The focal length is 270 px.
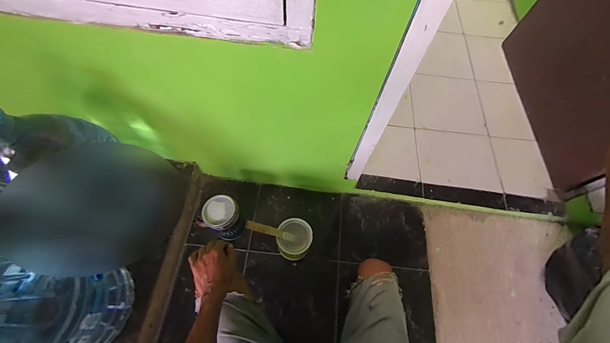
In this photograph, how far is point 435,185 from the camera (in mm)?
1005

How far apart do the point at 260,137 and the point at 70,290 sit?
0.560 m

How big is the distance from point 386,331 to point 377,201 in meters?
0.459

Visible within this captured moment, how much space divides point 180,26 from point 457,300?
103.7 centimetres

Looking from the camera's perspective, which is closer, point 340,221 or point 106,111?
point 106,111

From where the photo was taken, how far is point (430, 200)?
99.0 cm

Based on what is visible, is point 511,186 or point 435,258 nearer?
point 435,258

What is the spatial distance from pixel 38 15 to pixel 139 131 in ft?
1.224

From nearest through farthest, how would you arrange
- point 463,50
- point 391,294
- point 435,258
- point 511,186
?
1. point 391,294
2. point 435,258
3. point 511,186
4. point 463,50

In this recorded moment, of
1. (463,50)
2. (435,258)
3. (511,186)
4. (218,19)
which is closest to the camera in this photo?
(218,19)

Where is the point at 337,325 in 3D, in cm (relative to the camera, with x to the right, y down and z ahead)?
(9.6, 45.5, 80.3)

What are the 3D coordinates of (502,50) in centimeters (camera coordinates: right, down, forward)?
(99.1, -60.3, 136.0)

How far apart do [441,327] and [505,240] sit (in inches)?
15.28

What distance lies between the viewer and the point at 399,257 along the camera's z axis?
0.907 m

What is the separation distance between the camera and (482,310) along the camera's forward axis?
85.5 cm

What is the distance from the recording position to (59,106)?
2.400ft

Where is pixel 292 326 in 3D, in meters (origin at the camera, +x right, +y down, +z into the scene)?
(-0.036, 0.459, 0.807)

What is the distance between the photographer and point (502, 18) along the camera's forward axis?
150.5cm

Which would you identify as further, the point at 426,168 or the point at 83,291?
the point at 426,168

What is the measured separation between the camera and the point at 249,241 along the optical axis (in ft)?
3.008

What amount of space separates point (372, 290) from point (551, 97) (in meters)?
1.095

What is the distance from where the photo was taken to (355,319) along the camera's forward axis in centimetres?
67.8

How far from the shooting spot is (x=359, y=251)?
35.90 inches
